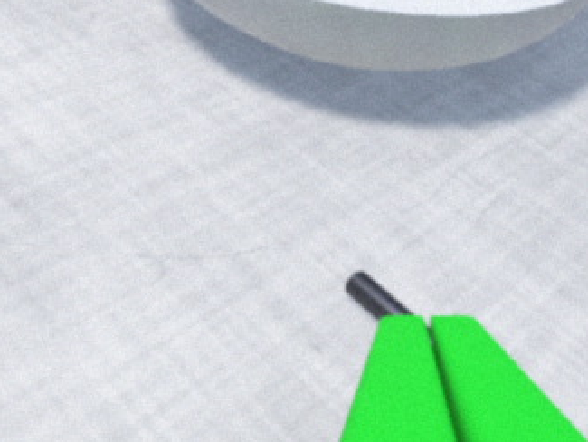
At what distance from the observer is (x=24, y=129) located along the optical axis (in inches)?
6.43

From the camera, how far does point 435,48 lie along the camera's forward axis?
6.15 inches

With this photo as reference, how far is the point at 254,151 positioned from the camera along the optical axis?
165 mm

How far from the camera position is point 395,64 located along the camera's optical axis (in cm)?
16.4

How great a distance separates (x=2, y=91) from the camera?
0.172 meters

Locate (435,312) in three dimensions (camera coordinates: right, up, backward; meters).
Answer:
(0.026, -0.017, -0.137)

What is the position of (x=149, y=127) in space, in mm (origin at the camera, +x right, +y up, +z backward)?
(-32, 21, -167)

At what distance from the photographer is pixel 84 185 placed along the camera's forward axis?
15.3cm

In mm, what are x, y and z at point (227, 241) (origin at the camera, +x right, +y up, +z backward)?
(-13, -4, -145)

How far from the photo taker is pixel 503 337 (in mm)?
134

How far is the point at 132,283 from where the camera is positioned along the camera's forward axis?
0.136 metres

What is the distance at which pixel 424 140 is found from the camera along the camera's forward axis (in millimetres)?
173
